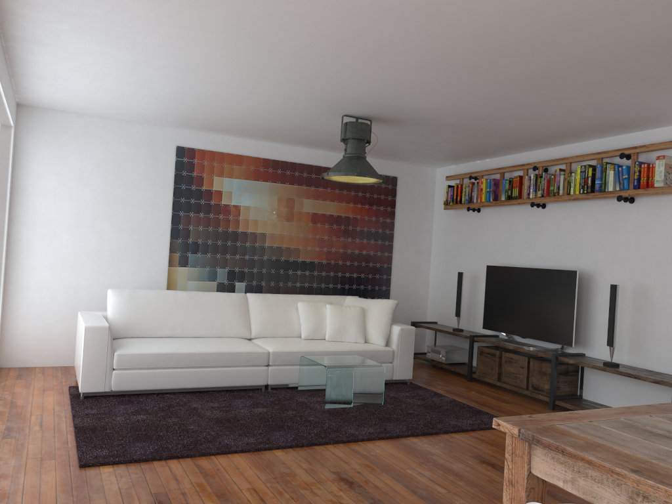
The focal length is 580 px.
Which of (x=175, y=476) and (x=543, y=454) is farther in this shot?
(x=175, y=476)

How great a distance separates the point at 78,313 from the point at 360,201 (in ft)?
11.3

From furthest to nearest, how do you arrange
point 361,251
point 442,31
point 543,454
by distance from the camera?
1. point 361,251
2. point 442,31
3. point 543,454

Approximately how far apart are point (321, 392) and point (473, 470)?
197cm

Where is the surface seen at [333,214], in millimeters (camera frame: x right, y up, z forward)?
(-36, 447, 7017)

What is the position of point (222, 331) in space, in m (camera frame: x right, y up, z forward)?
(-1.08, -0.75, 5.53)

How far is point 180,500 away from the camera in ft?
9.43

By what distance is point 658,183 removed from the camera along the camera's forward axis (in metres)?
4.65

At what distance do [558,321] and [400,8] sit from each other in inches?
143

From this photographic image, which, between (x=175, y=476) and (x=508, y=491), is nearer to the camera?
(x=508, y=491)

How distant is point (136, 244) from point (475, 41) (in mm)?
4126

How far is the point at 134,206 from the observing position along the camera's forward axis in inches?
237

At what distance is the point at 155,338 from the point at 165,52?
2.58 metres

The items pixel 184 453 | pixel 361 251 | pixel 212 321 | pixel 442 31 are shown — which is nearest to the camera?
pixel 442 31

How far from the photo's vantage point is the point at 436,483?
3319mm

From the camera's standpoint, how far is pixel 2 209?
5.32 m

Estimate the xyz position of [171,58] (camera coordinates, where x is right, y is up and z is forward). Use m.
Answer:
(-1.10, 1.30, 3.89)

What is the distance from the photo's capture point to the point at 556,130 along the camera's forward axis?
5207 millimetres

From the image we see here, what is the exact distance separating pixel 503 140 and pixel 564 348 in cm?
212

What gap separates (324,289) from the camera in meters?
6.98

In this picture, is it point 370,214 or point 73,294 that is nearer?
point 73,294

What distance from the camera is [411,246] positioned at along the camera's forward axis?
754 centimetres

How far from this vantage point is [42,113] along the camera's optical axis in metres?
5.63
